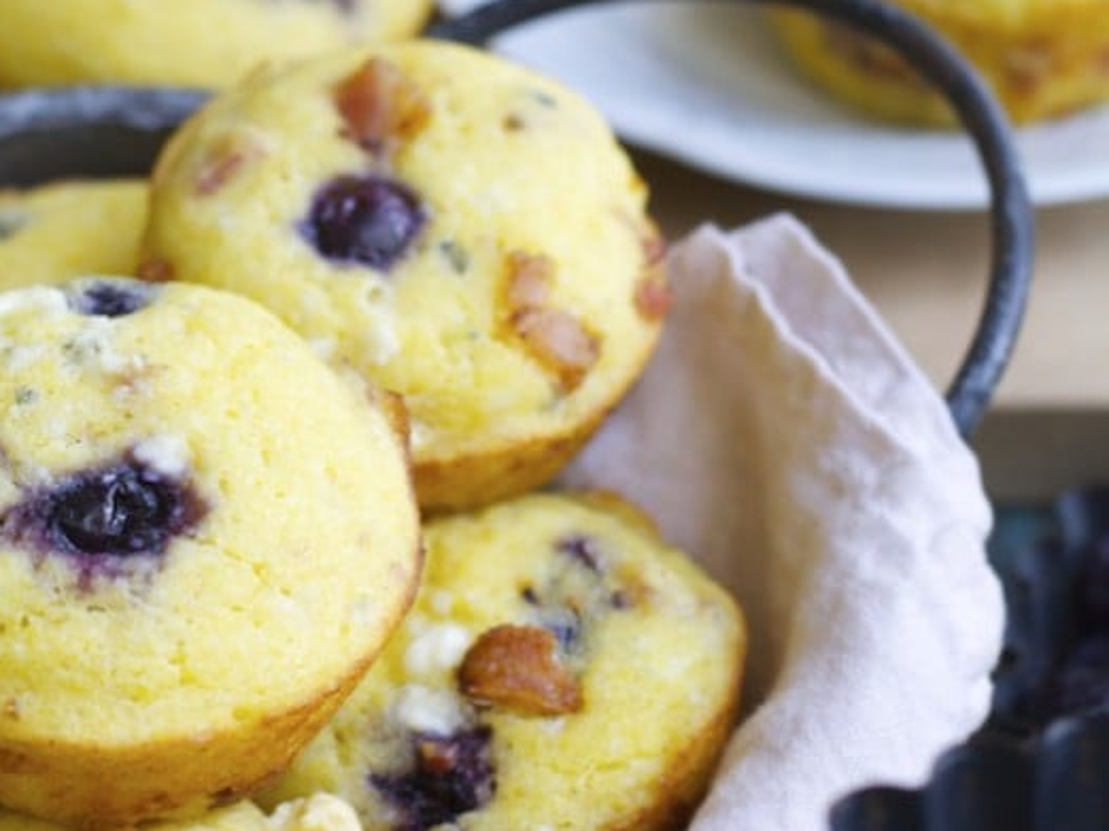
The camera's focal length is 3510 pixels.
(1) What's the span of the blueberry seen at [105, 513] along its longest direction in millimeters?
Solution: Approx. 22 mm
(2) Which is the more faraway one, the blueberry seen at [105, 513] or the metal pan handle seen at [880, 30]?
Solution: The metal pan handle
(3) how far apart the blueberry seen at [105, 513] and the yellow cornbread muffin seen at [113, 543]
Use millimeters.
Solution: Approx. 3 mm
